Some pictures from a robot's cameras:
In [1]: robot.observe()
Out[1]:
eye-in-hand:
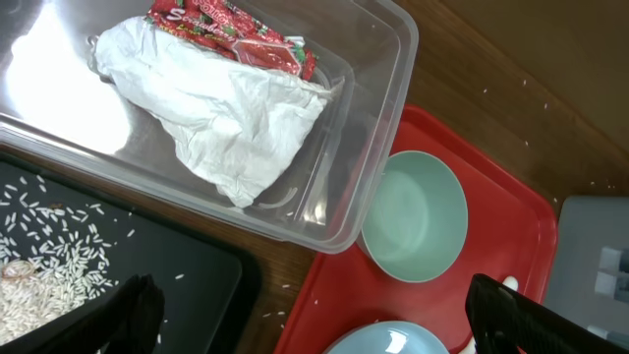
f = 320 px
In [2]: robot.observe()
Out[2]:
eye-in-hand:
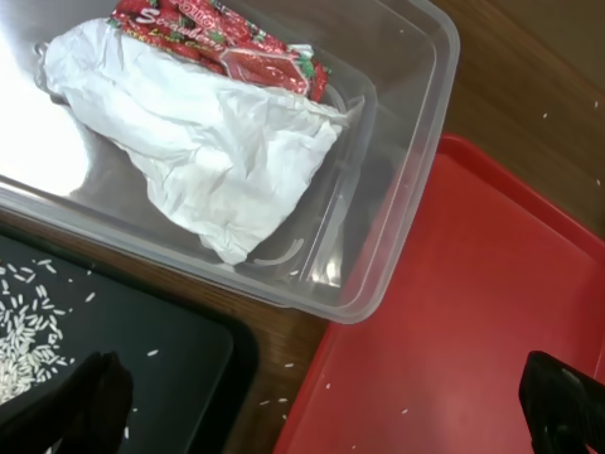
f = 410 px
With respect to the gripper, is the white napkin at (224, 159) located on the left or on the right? Left
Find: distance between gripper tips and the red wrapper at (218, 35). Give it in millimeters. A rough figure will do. Roughly 241 mm
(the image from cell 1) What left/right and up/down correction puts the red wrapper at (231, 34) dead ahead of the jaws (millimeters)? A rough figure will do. 69 mm left / 63 mm up
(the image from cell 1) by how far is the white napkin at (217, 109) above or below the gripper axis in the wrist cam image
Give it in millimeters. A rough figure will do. 10 mm up
